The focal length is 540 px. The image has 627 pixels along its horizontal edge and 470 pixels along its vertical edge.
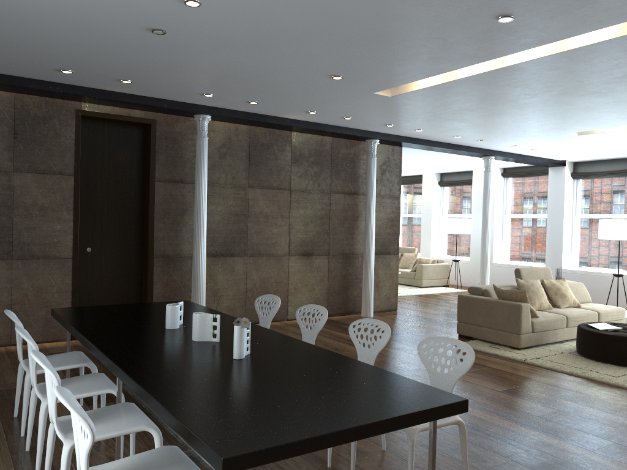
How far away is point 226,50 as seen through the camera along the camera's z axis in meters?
4.75

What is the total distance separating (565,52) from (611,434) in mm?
3063

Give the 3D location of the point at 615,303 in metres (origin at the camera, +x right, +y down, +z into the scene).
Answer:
(6.00, 1.37, 10.80)

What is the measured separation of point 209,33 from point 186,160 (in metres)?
3.19

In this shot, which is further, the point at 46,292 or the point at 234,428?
the point at 46,292

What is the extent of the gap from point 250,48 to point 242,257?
3.78 metres

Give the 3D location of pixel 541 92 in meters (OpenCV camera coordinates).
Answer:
(2.49, -1.55, 5.92)

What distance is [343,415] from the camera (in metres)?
2.18

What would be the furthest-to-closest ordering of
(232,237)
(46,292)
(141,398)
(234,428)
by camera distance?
1. (232,237)
2. (46,292)
3. (141,398)
4. (234,428)

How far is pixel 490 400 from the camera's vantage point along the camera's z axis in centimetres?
474

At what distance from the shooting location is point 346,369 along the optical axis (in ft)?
9.40

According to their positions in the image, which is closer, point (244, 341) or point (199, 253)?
point (244, 341)

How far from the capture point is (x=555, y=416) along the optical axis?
4.37 meters

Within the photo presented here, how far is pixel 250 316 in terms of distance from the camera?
7.98m

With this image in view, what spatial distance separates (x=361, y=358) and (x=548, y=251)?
952cm

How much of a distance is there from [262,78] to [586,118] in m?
4.44

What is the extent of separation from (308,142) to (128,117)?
2.76 metres

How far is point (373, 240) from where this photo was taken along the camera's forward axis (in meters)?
8.86

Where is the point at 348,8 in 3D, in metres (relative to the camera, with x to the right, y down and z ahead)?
(0.24, -1.57, 3.76)

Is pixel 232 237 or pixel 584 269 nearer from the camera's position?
pixel 232 237

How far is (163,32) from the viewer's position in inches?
170

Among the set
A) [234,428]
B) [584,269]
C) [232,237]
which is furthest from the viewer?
[584,269]

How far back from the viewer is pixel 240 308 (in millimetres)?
7881
